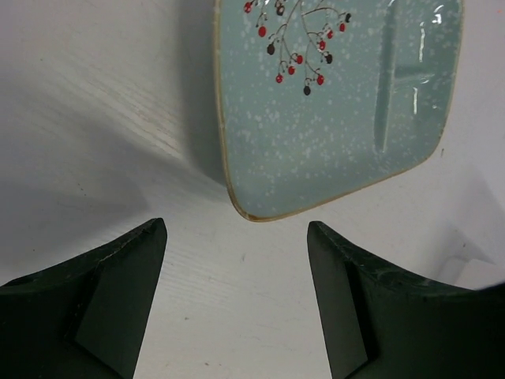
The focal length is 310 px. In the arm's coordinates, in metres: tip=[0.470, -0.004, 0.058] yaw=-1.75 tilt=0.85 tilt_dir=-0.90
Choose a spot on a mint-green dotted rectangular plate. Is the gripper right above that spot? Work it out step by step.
Mint-green dotted rectangular plate: at (334, 87)
Where the gripper would land: (199, 207)
Error right in the image ≈ 0.094 m
Error up in the image ≈ 0.067 m
Image right, in the arm's axes = (cos(yaw), sin(yaw)) = (cos(-1.75), sin(-1.75)) = (-0.178, -0.984)
Image up, in the arm's axes = (-sin(yaw), cos(yaw)) = (0.984, -0.178)
Move = error right × image right + error up × image up = 0.094 × (-0.178, -0.984) + 0.067 × (0.984, -0.178) = (0.049, -0.104) m
New position = tip + move = (0.470, -0.004) + (0.049, -0.104) = (0.519, -0.108) m
Distance to move = √(0.049² + (-0.104)²) = 0.115 m
Lined up (within 0.02 m)? 0.115 ≥ 0.02, so no
